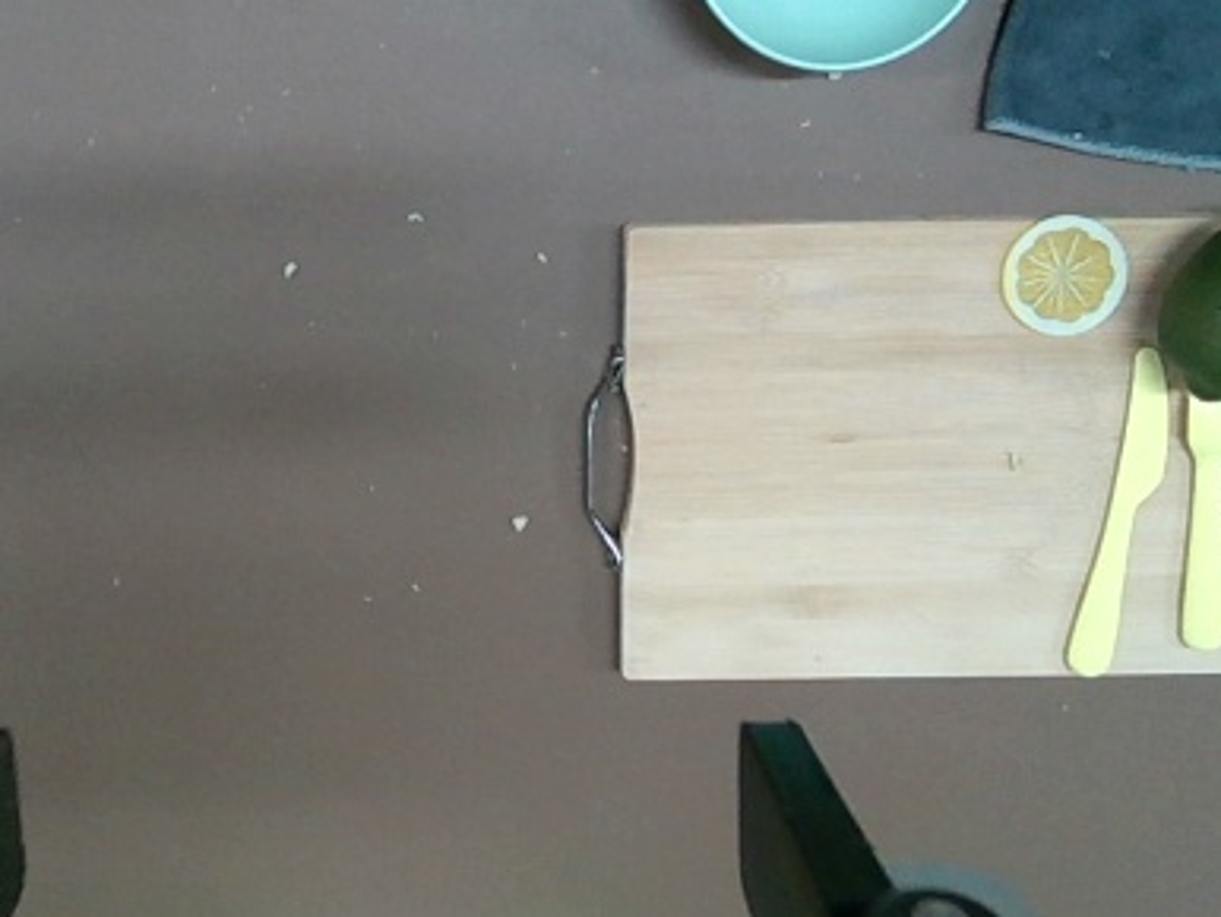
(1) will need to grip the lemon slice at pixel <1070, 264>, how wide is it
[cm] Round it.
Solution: 6
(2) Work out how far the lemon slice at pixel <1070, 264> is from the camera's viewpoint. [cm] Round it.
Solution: 57
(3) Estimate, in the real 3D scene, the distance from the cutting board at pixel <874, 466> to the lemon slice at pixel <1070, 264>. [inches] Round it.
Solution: 5
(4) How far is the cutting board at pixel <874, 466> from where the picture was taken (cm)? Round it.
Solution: 60
